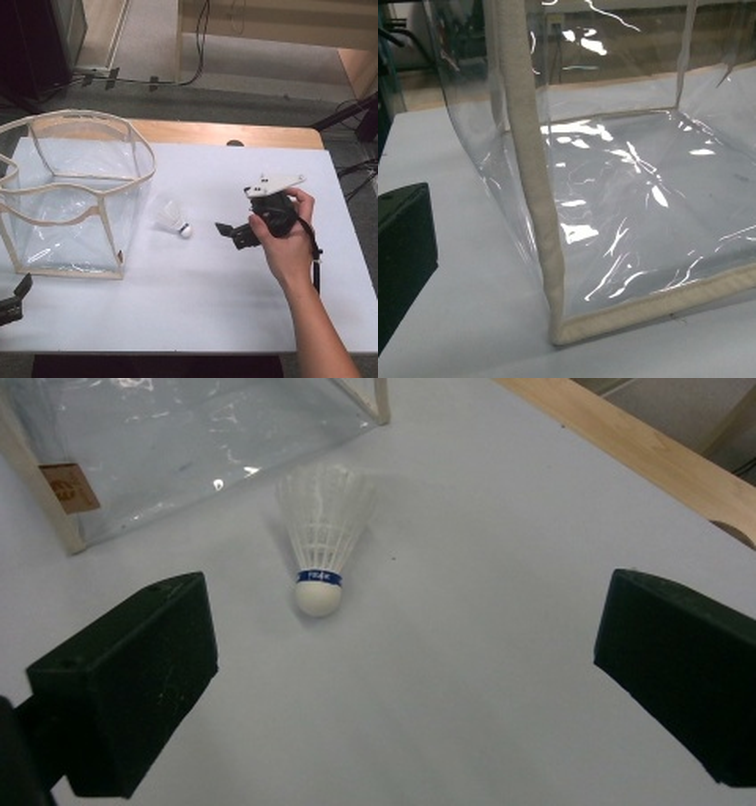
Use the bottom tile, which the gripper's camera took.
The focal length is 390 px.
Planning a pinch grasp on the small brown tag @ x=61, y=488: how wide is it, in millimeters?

19 millimeters

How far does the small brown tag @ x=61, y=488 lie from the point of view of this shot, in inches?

8.5 inches

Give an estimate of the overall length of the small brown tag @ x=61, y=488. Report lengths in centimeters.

2.8 centimeters

